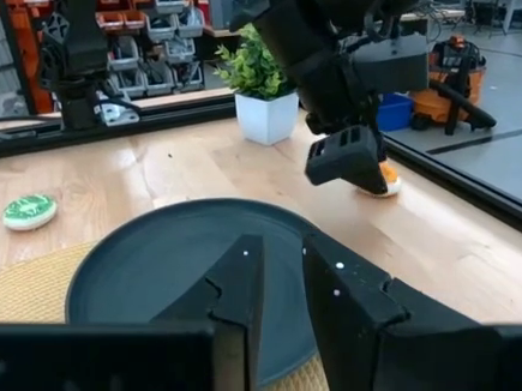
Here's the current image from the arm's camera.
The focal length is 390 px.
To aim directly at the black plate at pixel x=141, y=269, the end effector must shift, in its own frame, down.
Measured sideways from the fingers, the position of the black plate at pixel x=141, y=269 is 9.4 cm to the left.
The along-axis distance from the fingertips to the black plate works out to 16.8 cm.
